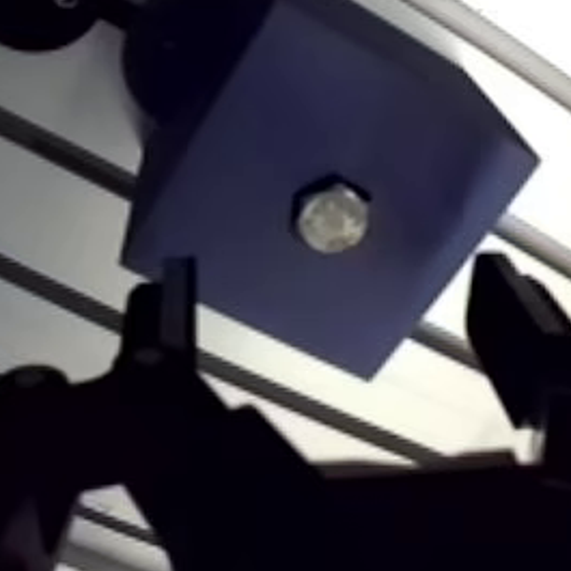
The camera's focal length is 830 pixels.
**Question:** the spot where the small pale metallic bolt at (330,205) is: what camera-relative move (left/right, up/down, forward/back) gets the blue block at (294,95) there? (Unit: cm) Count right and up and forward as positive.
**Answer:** (1.0, -2.4, 0.9)

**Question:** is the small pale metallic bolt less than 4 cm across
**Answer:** Yes.

